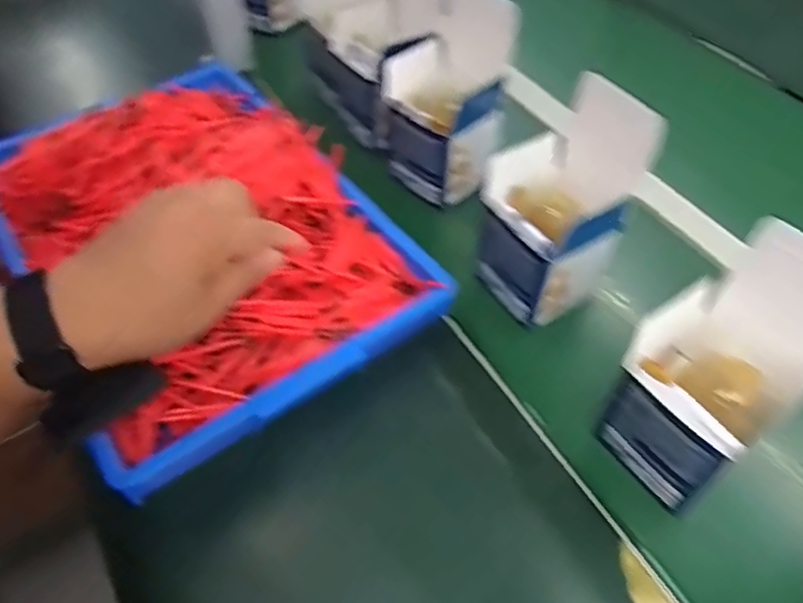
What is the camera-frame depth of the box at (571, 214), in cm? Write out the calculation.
Edges: (615, 83), (504, 308)
Actual size across the line of sight ≈ 20.2 cm
Size in the image = √((615 − 504)² + (308 − 83)²) = 251 px
Focal length ≈ 610 px
Distance from the camera = focal length × actual size / size in the image = 610 × 20.2 / 251 = 49.1 cm
